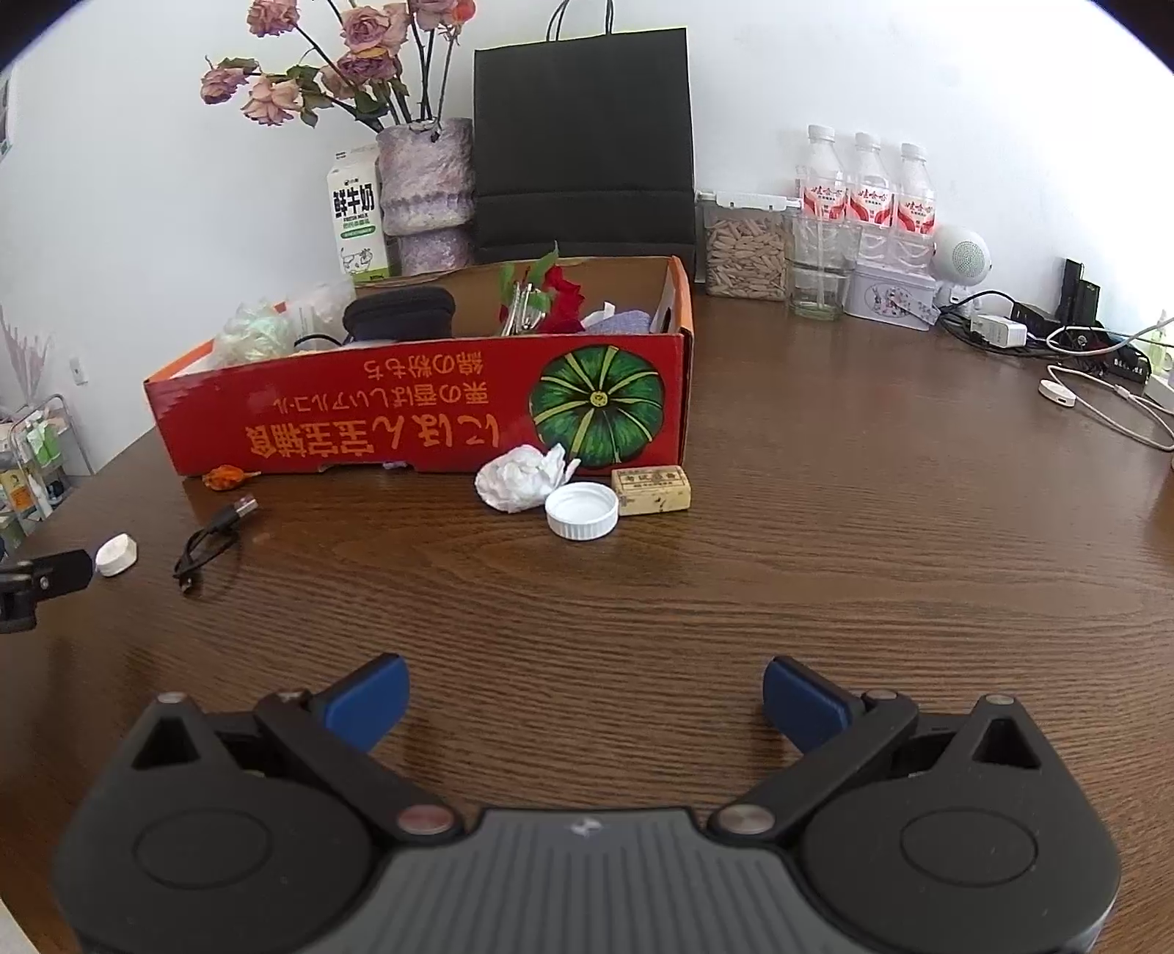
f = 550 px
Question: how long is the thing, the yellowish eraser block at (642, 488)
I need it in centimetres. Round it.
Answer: around 3 centimetres

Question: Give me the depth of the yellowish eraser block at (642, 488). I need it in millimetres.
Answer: around 230 millimetres

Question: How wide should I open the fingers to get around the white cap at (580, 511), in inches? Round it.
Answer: around 1 inch

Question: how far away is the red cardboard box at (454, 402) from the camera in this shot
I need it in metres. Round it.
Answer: around 0.24 metres

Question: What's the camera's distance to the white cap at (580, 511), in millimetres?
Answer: around 223 millimetres

